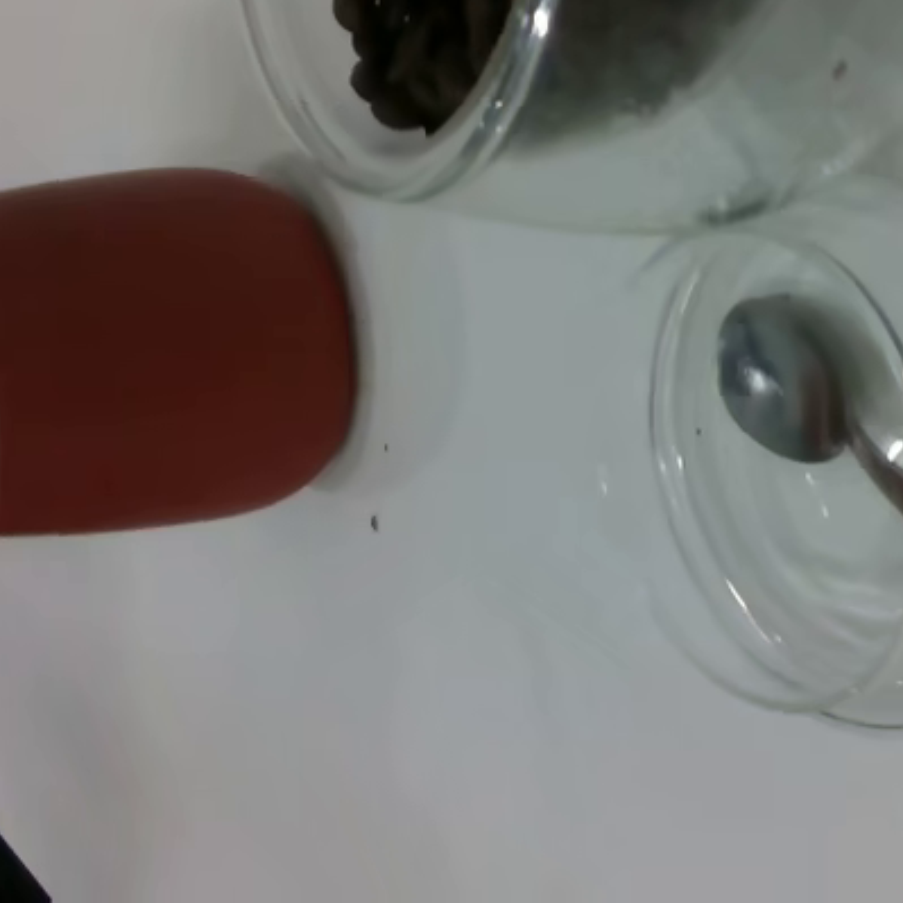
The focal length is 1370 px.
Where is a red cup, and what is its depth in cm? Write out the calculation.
Position in the image: (136, 336)
Opposite edges: (113, 175), (157, 523)
Apparent span = sqrt((157 - 113)^2 + (523 - 175)^2) = 351 px
Actual span: about 8.7 cm
Distance = focal length * actual span / apparent span = 1370 * 8.7 / 351 = 34.0 cm
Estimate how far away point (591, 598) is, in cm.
29.6
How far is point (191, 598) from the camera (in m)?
0.503
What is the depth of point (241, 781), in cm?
48.6
